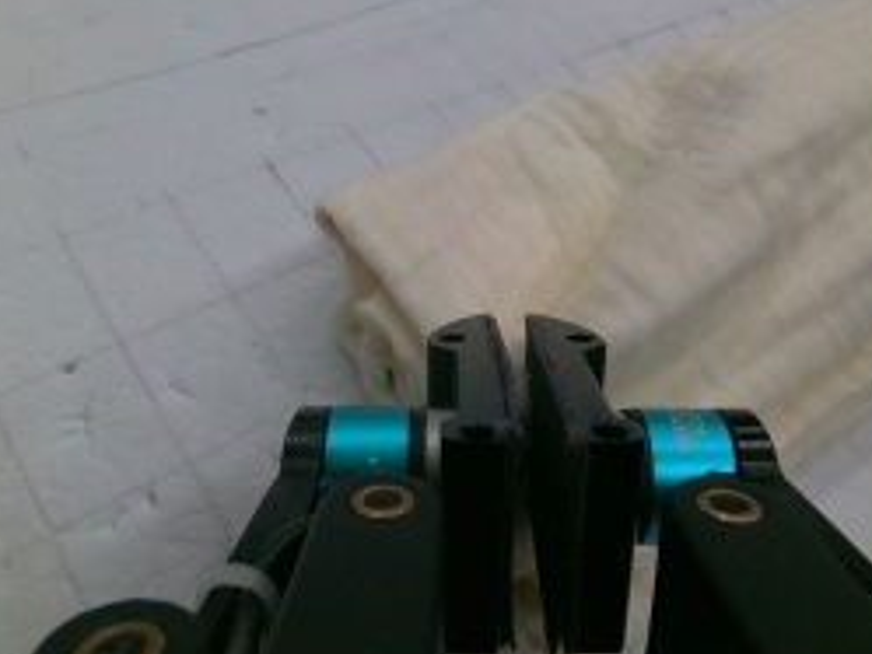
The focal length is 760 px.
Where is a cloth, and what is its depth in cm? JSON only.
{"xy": [765, 204], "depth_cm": 11.9}
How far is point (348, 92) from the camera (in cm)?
16.0
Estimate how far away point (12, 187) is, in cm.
13.1
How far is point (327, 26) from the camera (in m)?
0.17
